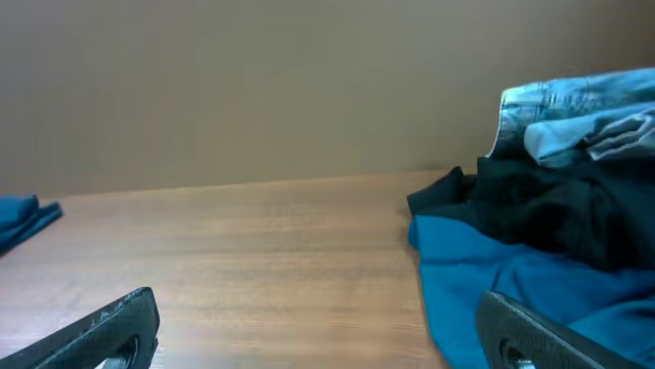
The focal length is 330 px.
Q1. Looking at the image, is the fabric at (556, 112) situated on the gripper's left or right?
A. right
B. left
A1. A.

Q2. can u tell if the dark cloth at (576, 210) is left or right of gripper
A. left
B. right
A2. B.

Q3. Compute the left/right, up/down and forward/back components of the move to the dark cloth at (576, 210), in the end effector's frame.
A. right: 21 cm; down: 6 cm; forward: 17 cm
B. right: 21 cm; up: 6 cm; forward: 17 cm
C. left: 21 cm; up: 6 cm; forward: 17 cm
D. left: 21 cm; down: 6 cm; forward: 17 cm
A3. A.

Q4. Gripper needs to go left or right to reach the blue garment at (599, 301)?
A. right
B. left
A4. A.

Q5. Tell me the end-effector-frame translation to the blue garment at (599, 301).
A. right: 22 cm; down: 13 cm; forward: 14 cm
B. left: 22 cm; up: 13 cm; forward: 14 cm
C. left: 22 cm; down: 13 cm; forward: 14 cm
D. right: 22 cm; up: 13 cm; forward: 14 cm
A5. A.

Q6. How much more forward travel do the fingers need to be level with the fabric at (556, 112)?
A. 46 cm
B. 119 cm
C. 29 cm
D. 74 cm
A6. C.

